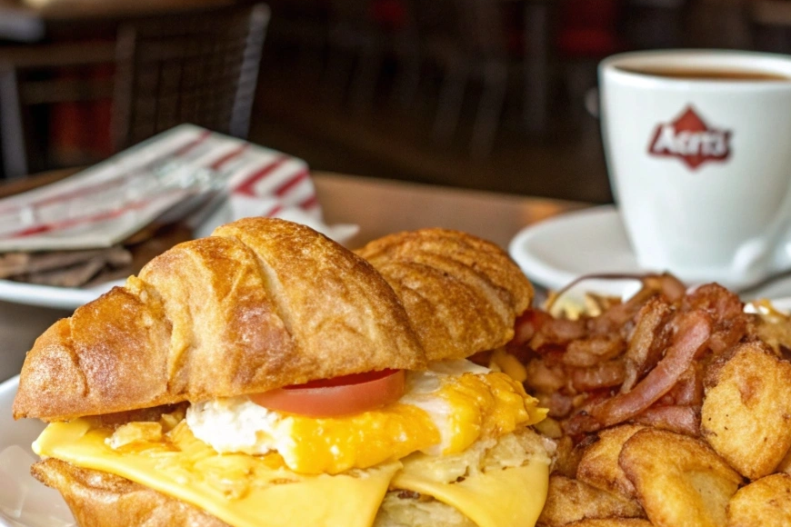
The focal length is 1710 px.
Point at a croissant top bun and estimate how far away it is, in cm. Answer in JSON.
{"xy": [255, 323], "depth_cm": 43.7}
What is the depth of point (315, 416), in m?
0.447
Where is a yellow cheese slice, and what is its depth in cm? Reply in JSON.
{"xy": [239, 490], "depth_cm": 42.9}
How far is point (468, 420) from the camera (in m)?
0.461
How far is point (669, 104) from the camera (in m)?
0.713
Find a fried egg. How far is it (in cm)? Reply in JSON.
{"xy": [376, 432], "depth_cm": 44.7}
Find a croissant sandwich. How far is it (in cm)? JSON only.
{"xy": [295, 408], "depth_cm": 44.5}
